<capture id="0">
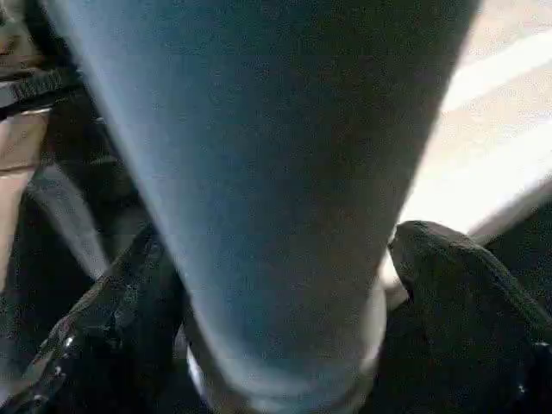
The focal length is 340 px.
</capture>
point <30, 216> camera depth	7 inches
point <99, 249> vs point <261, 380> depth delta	3 inches
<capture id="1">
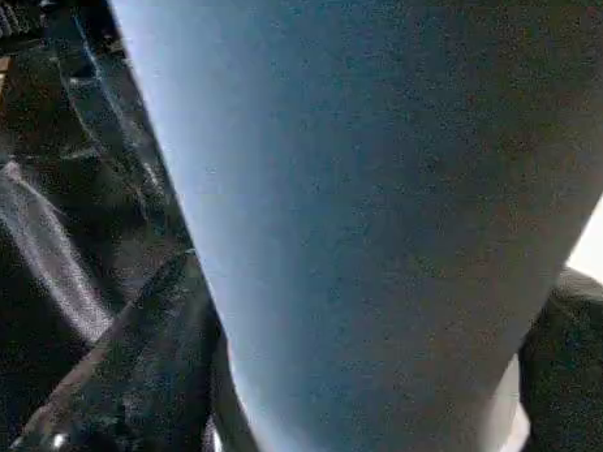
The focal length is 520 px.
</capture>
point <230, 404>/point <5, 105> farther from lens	point <5, 105>
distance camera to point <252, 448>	3 inches
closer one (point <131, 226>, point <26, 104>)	point <131, 226>
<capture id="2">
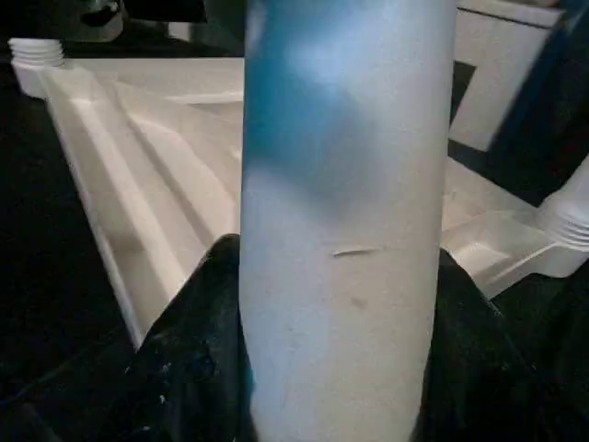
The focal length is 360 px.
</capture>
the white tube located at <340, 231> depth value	3 inches
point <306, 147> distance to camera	3 inches
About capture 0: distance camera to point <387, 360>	5 inches
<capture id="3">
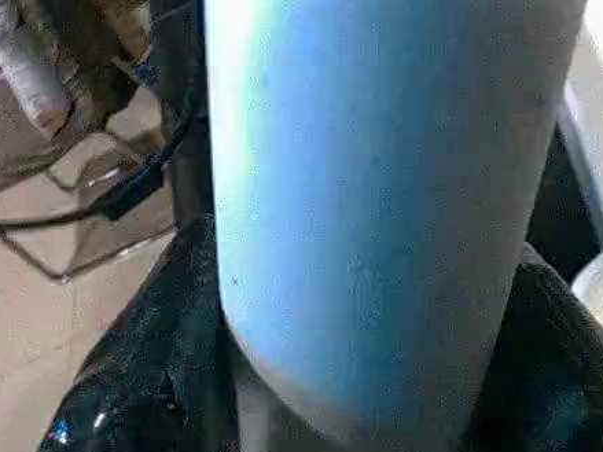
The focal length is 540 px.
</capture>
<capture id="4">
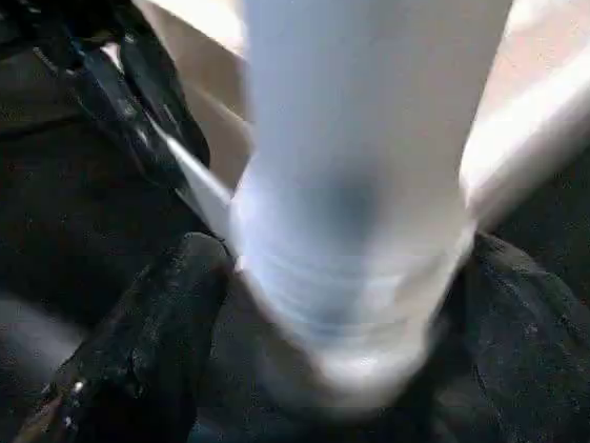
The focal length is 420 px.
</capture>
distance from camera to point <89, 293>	6 inches
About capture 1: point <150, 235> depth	7 inches
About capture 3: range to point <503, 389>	3 inches
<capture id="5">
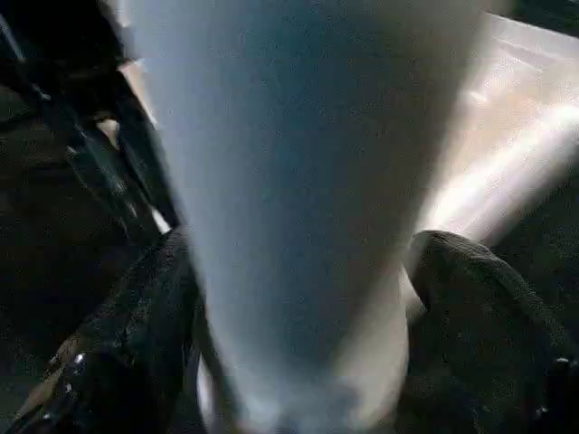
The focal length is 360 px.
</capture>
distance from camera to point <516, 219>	8 inches
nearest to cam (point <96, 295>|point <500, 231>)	point <96, 295>
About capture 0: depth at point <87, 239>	7 inches
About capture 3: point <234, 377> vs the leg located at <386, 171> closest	the leg located at <386, 171>
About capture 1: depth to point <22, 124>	9 inches
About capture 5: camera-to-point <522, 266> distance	7 inches
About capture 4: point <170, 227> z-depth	7 inches
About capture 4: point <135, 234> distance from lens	7 inches
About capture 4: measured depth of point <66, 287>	6 inches
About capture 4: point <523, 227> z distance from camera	7 inches
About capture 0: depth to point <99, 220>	7 inches
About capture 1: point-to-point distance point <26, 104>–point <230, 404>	8 inches
